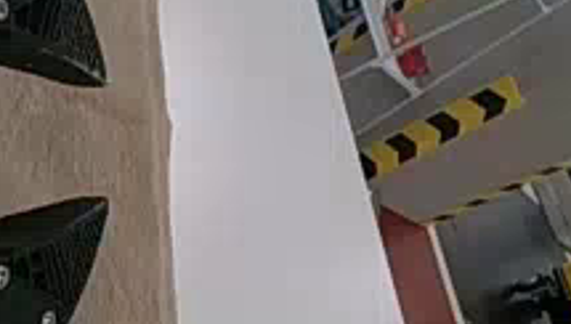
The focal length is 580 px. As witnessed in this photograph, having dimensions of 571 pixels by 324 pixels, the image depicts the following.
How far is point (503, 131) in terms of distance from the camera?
7.426 feet

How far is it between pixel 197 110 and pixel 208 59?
59 mm

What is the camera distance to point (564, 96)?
2113 millimetres

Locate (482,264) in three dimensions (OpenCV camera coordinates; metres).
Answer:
(1.244, 0.645, 3.626)

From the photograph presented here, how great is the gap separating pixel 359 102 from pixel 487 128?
53.1 centimetres

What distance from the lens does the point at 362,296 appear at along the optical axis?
1.509 feet

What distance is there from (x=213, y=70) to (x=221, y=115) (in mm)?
43

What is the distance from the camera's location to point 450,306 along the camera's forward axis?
9.454 ft

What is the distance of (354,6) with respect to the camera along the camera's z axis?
2.680 m

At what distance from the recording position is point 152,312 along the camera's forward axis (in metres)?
0.283

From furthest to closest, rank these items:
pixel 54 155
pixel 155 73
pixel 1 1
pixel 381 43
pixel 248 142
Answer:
pixel 381 43 > pixel 248 142 > pixel 155 73 > pixel 54 155 > pixel 1 1

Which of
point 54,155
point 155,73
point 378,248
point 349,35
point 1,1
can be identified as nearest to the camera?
point 1,1

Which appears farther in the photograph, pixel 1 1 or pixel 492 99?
pixel 492 99

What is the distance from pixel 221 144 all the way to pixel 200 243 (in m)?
0.086

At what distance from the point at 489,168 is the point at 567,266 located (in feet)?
5.308

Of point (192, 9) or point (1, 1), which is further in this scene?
point (192, 9)

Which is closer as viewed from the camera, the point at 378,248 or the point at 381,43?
the point at 378,248

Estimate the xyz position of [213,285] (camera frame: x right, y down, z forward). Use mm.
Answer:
(-41, 70, 335)

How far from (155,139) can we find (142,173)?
2.8 centimetres

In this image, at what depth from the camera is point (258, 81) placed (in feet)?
1.605

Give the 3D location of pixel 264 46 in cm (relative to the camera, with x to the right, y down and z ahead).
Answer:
(-1.9, -10.6, 52.6)

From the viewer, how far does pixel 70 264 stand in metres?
0.175

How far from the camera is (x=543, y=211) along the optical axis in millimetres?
6042
